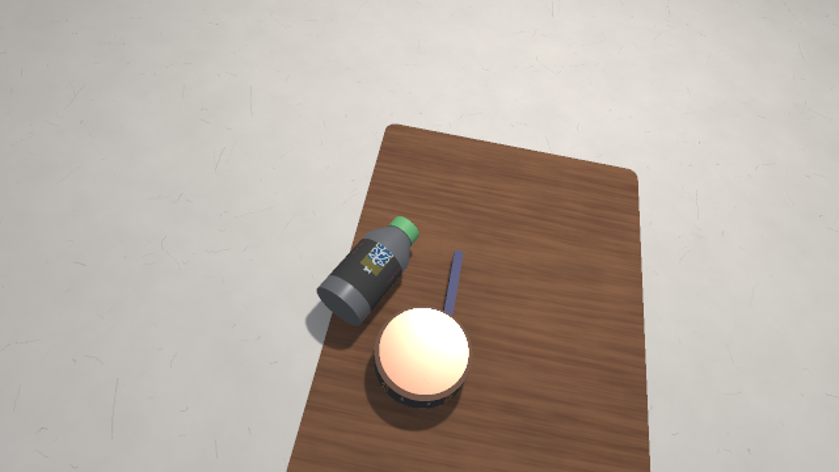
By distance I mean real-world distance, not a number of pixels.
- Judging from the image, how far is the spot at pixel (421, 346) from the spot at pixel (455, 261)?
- 0.10m
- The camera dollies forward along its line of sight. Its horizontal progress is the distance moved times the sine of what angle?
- 31 deg
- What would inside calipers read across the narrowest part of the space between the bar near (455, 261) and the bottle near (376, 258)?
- 0.04m
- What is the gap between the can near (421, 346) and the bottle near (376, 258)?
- 0.02m
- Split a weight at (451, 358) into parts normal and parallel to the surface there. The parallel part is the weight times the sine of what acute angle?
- 0 deg
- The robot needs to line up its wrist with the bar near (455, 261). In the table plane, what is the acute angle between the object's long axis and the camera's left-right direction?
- 79 deg
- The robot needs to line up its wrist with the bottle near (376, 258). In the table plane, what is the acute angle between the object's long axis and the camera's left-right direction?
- 55 deg
